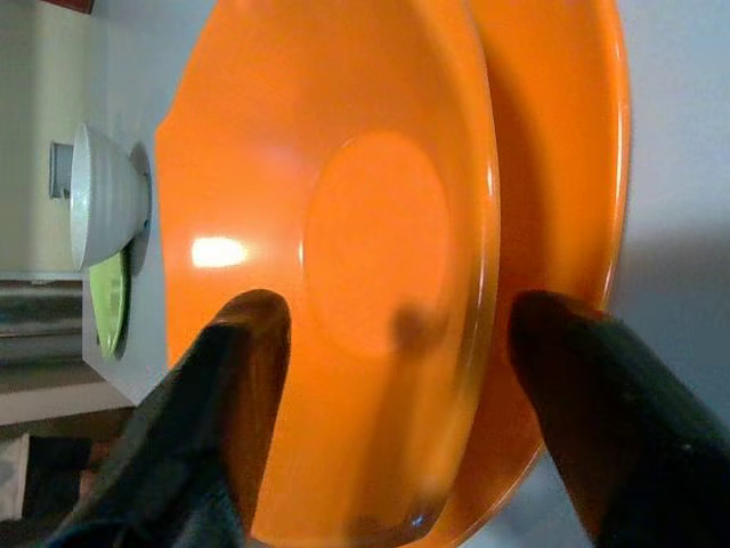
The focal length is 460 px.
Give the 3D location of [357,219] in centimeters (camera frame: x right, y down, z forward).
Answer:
(-0.3, -1.9, 17.5)

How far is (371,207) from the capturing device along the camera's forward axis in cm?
16.7

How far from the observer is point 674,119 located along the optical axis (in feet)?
0.298

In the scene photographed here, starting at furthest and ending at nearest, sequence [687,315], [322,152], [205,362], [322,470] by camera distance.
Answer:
1. [322,152]
2. [322,470]
3. [687,315]
4. [205,362]

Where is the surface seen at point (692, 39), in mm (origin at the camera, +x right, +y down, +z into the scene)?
(63, -44, 89)

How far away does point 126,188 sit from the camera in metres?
0.447

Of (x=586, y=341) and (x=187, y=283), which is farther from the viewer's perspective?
(x=187, y=283)

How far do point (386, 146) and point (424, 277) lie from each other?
4.5 cm

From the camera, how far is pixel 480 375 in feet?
0.252

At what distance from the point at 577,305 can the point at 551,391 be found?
0.016 meters

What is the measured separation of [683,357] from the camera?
0.302 feet

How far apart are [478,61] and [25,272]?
997mm

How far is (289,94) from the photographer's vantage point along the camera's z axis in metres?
0.170

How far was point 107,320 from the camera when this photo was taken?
581mm

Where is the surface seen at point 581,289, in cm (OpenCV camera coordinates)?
(4.5, 0.4, 9.6)

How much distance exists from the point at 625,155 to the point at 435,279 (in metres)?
0.065

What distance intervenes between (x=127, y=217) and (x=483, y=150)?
459mm

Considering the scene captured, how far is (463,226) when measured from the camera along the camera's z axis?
0.077 meters

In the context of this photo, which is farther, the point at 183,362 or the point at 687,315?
the point at 687,315

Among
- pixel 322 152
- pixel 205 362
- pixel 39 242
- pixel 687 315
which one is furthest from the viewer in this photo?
pixel 39 242

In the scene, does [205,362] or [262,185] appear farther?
[262,185]

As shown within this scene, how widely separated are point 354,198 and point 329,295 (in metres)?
0.040

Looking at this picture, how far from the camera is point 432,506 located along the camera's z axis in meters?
0.084
